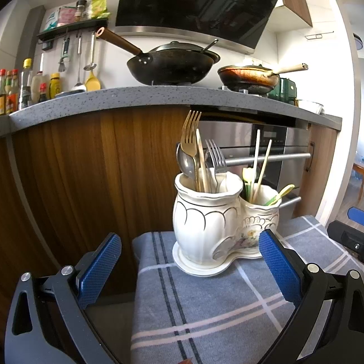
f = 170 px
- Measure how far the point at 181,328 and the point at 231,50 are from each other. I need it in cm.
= 134.5
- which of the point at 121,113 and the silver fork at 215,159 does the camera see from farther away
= point at 121,113
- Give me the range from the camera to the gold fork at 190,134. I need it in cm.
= 23.0
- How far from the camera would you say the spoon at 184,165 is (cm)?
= 22.4
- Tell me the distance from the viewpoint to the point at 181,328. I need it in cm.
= 16.5
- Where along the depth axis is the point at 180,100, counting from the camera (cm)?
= 35.5
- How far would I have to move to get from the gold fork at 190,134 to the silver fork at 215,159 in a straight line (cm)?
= 4.9
